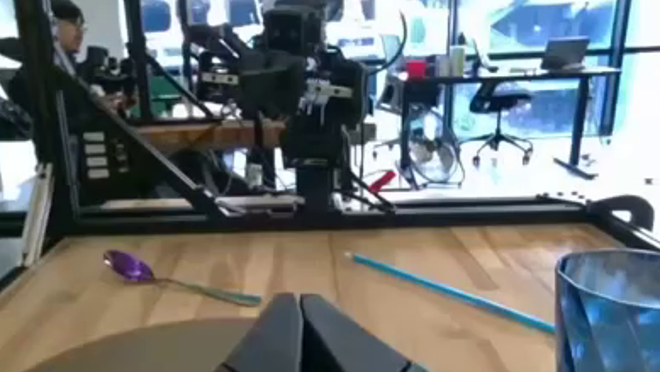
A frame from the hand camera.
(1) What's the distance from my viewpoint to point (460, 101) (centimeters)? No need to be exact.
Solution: 428 cm, roughly.
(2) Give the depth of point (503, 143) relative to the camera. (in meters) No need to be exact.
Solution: Approximately 4.43 m.
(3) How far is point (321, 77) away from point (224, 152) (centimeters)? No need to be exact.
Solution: approx 127 cm
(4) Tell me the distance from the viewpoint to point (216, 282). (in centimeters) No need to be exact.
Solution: Its depth is about 59 cm.
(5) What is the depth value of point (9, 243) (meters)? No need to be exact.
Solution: 0.75 m, roughly.
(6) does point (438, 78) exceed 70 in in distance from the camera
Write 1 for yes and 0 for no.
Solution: 1
